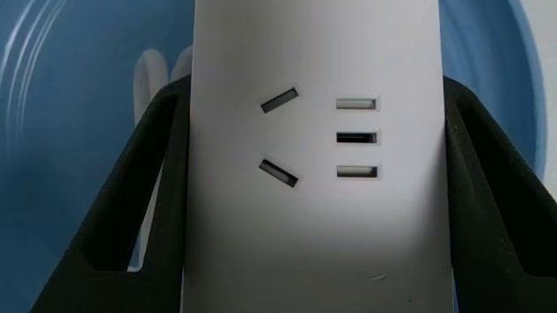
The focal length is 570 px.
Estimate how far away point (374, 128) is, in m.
0.11
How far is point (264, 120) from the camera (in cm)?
11.5
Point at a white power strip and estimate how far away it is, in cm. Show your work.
Location: (318, 307)
Edge pixels: (191, 112), (443, 112)
Apparent size = 443 - 191 = 252 px
Real size ≈ 5.0 cm
Distance from the camera = focal length · real size / apparent size = 570 · 5.0 / 252 = 11.3 cm
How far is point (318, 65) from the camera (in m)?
0.12
